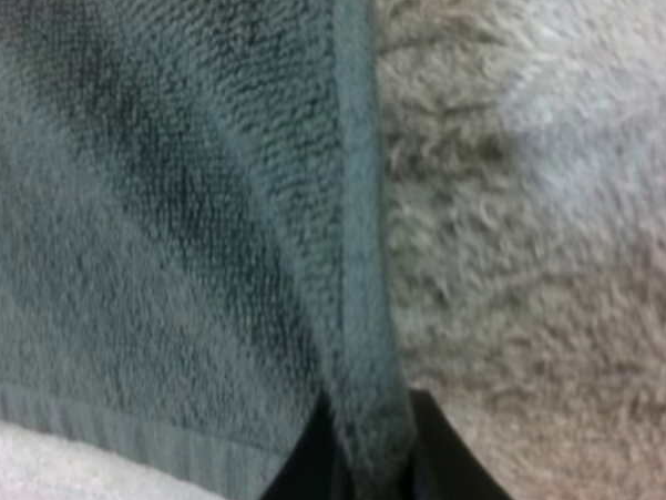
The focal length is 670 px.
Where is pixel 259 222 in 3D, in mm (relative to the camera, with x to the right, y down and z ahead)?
(-14, -5, 126)

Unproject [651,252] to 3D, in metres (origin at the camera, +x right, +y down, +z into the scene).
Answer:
(0.051, 0.000, 0.110)

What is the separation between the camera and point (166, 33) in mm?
127

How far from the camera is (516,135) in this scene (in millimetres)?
117

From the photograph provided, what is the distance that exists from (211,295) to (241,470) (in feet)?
0.151

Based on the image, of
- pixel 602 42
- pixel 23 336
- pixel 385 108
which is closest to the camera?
pixel 602 42

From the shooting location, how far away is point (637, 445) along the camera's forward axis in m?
0.119

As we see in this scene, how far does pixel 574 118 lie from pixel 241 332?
0.076 meters

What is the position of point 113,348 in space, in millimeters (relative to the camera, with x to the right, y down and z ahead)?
(-55, 25, 170)

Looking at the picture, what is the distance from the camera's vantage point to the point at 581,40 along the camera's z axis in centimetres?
10.8

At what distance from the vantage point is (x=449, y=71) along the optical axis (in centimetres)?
12.1

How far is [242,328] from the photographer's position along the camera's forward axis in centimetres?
14.0

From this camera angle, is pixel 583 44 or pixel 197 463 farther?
pixel 197 463

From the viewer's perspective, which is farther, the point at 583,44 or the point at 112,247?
the point at 112,247

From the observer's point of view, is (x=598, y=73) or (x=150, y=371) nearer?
(x=598, y=73)

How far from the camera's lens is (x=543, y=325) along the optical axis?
0.403ft

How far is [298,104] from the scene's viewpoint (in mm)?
112

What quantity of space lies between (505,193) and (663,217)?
26 millimetres

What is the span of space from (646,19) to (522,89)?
2.1 centimetres

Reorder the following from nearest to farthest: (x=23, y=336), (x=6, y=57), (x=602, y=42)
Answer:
(x=602, y=42) < (x=6, y=57) < (x=23, y=336)

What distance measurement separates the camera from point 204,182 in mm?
134

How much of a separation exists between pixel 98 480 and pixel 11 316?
2.07 inches

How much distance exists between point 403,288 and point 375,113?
40mm
